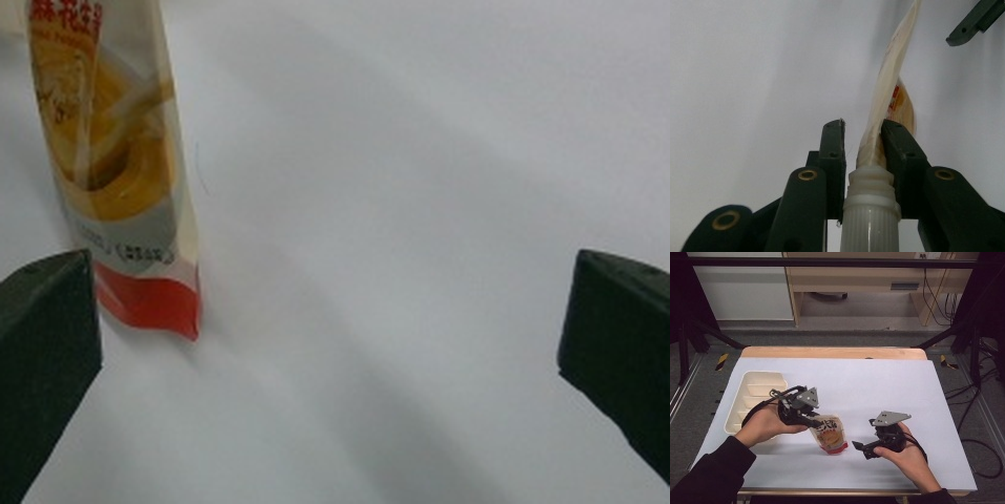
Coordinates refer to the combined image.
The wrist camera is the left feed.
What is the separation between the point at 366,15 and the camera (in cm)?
27.0

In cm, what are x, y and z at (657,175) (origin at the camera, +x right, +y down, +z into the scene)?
(11.9, -2.9, 20.7)

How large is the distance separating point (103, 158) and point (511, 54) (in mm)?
196

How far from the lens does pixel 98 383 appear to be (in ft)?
0.526

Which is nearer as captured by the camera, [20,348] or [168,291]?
[20,348]

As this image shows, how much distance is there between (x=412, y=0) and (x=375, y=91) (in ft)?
0.244

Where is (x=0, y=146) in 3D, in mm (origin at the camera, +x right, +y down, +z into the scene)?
(-150, -47, 221)

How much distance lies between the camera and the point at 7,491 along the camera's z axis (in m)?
0.061

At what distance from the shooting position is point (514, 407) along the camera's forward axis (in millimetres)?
158

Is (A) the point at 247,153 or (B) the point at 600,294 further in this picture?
(A) the point at 247,153

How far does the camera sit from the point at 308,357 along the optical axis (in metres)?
0.166

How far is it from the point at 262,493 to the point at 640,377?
0.329ft

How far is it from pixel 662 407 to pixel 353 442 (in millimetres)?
88

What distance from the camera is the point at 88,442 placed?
15.0 cm

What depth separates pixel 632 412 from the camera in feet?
0.287

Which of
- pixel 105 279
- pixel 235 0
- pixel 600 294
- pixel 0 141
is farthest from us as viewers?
pixel 235 0

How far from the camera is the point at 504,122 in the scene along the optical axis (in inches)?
8.84

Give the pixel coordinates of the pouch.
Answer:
(110, 153)
